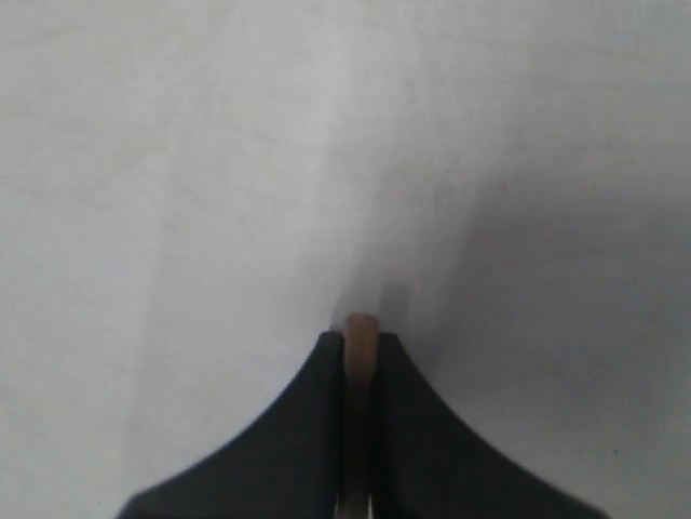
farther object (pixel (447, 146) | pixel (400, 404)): pixel (447, 146)
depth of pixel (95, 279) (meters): 0.133
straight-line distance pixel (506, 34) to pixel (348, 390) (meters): 0.077
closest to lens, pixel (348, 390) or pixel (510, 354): pixel (348, 390)
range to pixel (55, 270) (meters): 0.135
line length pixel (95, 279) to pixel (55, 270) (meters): 0.011
